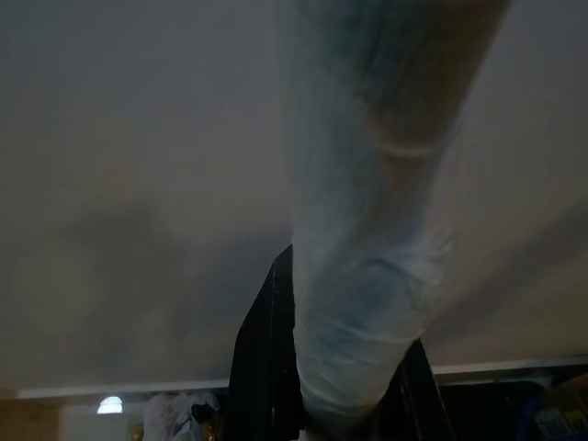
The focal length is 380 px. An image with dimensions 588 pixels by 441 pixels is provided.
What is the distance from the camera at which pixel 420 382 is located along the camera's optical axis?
6.4cm

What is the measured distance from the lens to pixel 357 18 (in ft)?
0.140

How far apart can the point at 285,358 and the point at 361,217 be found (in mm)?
30

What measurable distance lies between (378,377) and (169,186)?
0.332 metres

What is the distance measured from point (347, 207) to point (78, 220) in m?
0.399

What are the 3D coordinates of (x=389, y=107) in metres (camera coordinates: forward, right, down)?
(0.047, 0.012, -0.014)

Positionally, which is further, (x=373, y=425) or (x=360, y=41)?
(x=373, y=425)

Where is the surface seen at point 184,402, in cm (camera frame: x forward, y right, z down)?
(74.2, -22.7, 36.6)

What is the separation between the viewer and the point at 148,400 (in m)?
0.758

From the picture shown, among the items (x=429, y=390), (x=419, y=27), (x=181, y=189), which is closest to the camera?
(x=419, y=27)

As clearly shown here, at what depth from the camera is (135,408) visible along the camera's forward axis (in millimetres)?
766

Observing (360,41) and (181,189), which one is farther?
(181,189)

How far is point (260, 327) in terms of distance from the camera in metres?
0.073

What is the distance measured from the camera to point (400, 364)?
0.065 metres

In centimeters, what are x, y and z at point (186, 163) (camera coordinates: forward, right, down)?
(34.0, -10.1, -5.1)

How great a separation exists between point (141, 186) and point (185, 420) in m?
0.564

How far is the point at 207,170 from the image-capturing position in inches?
13.68

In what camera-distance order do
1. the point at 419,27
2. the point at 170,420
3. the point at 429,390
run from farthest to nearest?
the point at 170,420 > the point at 429,390 > the point at 419,27

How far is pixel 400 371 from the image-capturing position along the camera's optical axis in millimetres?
65

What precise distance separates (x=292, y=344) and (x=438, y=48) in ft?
0.175

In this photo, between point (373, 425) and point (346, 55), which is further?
point (373, 425)

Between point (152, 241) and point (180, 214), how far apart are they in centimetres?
5.6

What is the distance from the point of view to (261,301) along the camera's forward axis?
0.081 metres
